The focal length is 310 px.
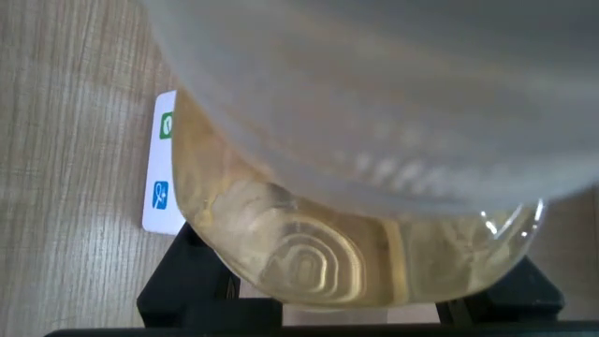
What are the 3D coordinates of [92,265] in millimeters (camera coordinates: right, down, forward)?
(-99, 48, 148)

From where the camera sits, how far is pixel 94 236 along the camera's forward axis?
5.85 inches

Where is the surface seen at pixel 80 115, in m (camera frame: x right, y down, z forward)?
(-0.104, -0.024, 0.146)

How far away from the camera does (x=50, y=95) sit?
138mm

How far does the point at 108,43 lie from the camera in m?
0.16

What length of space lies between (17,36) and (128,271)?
118mm

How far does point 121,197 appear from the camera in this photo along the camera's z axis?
0.520ft

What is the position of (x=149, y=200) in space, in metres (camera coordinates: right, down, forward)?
(-0.081, 0.019, 0.167)

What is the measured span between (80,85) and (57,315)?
10.7cm

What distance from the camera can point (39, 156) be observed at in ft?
0.44

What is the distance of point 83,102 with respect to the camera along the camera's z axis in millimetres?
147

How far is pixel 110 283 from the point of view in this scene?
0.502ft

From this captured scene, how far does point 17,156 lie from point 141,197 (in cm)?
5.5

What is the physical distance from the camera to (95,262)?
14.9cm

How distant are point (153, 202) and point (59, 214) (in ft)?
0.14

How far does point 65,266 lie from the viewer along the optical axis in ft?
0.46

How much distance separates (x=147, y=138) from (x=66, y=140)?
0.04m
